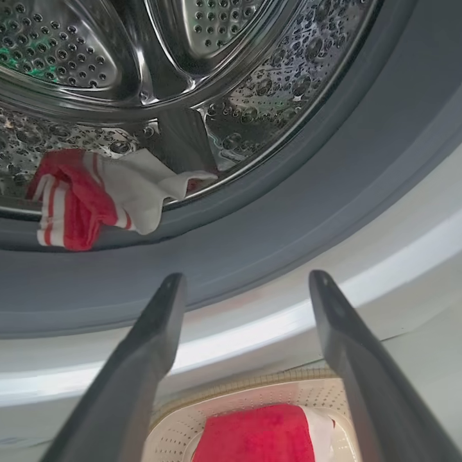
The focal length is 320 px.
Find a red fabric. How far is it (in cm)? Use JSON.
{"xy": [258, 435], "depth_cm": 32.2}
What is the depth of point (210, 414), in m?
0.328
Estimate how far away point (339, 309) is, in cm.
7.9
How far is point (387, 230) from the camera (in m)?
0.174
